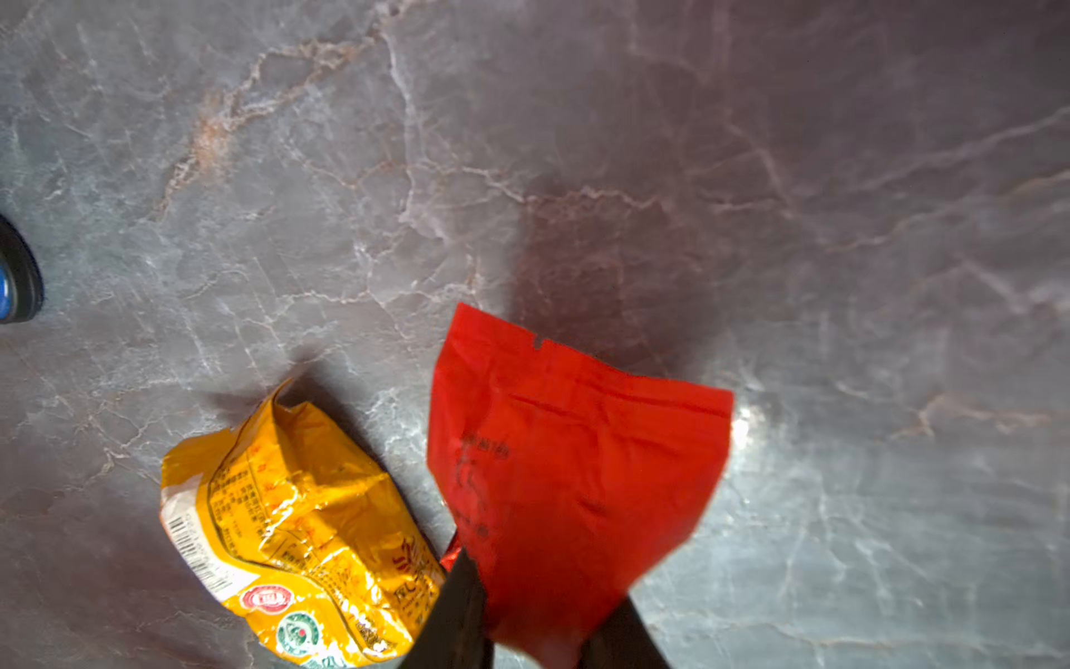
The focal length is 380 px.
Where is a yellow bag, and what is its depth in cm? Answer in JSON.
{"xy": [287, 521], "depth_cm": 10.9}
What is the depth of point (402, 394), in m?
0.119
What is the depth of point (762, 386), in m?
0.092
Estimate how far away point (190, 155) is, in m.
0.110
